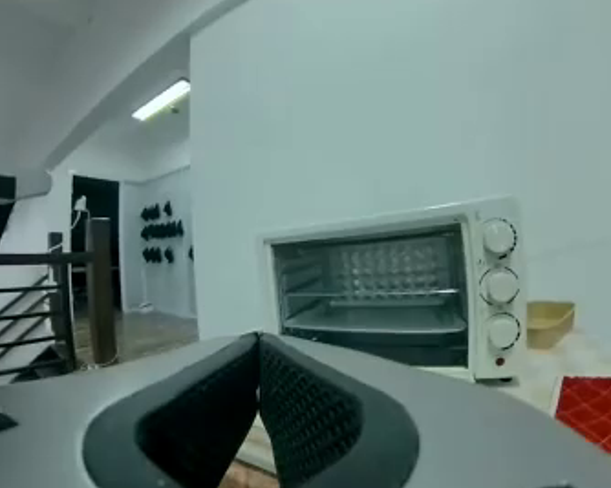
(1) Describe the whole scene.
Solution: A white toaster oven with three knobs sits against a pale wall, with a tan container and a red patterned item to its right. The dark fingers of a gripper reach in from the bottom of the view. On the left, a dark railing and a doorway can be seen, with a lit ceiling light above and dark objects on a far wall.
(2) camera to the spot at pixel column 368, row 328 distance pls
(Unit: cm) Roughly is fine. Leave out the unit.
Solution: 47
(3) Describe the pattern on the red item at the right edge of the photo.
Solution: It has a criss-cross grid of lines that form diamond shapes.
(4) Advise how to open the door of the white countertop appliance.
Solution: Grip the top edge and pull down gently.
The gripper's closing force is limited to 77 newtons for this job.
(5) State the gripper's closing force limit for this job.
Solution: The closing force limit is 77 newtons.
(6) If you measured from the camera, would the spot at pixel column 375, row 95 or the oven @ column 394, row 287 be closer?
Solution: oven @ column 394, row 287
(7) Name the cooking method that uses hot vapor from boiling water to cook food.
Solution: Steaming
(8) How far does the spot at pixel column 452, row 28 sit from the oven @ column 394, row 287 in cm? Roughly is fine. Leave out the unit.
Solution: 76
